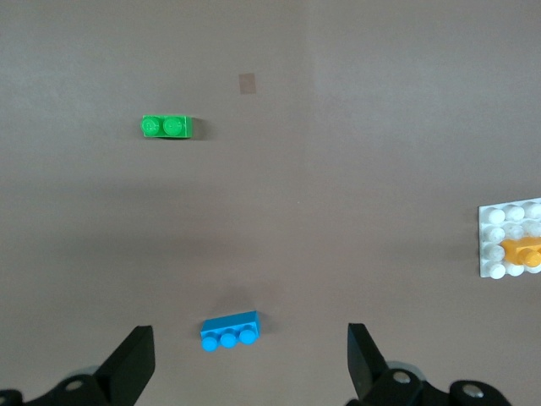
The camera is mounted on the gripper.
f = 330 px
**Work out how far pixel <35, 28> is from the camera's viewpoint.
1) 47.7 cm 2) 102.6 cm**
1

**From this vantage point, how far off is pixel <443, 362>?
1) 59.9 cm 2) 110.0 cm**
1

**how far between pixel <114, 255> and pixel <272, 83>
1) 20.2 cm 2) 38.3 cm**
2

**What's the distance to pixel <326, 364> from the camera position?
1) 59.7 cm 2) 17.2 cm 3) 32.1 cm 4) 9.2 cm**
1

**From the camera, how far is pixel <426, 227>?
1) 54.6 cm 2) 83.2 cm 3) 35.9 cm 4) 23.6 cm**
1

